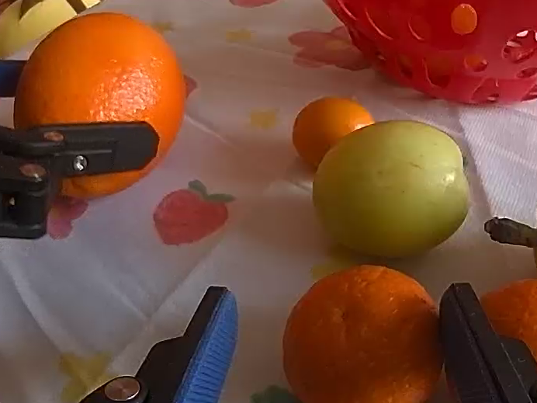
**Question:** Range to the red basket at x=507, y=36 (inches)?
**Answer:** 7.4 in

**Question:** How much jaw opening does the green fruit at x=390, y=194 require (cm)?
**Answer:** 5.3 cm

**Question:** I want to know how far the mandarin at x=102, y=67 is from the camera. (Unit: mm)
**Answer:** 169 mm

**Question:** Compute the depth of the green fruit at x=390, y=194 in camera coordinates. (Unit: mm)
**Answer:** 152 mm

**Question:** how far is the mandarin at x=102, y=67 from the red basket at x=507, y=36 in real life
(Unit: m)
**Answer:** 0.167 m

